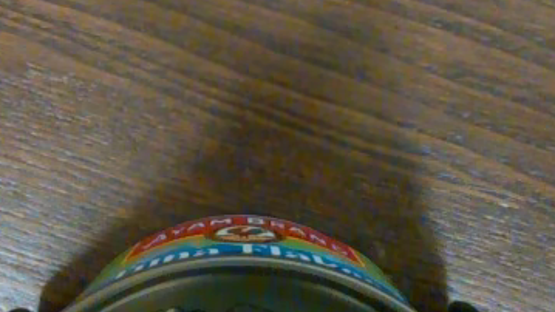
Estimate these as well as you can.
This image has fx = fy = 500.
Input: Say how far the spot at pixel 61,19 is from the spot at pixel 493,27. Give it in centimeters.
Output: They're about 8.1 centimeters apart.
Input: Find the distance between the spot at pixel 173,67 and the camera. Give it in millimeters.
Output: It's about 93 millimeters away.
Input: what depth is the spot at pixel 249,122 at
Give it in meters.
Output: Depth: 0.095 meters.
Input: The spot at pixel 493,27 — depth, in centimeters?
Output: It's roughly 9.5 centimeters from the lens.
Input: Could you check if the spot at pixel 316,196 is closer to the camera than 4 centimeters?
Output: no
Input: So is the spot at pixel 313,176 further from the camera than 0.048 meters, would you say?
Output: yes
